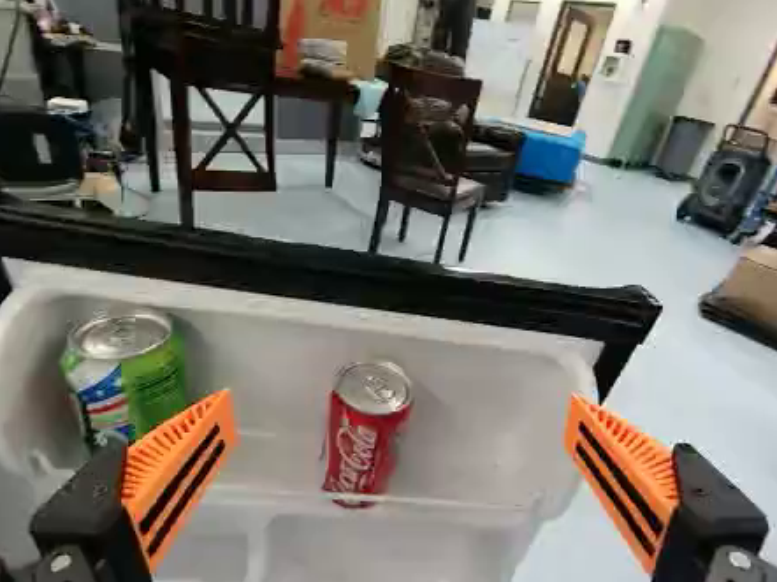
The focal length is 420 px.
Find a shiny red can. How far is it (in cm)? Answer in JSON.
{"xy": [366, 435], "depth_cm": 27.0}
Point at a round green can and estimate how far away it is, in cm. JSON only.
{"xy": [130, 377], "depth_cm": 24.2}
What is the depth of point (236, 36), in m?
1.670
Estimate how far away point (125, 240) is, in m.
0.257
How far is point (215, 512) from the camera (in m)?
0.306
